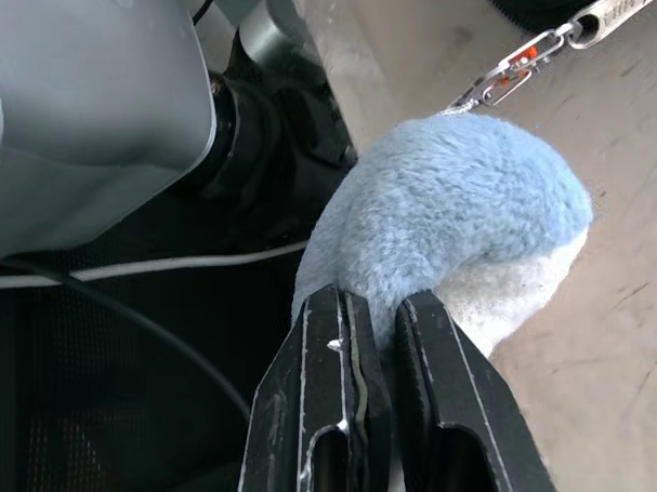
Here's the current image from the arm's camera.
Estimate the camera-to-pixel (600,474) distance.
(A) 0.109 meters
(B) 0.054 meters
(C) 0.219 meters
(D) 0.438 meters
A
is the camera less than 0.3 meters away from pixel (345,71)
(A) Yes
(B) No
A
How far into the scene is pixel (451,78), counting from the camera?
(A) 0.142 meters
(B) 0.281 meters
A
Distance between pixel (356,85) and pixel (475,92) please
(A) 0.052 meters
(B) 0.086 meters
A
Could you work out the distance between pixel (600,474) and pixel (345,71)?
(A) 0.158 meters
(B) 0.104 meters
A
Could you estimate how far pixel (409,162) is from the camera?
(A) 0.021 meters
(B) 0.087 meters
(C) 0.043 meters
B
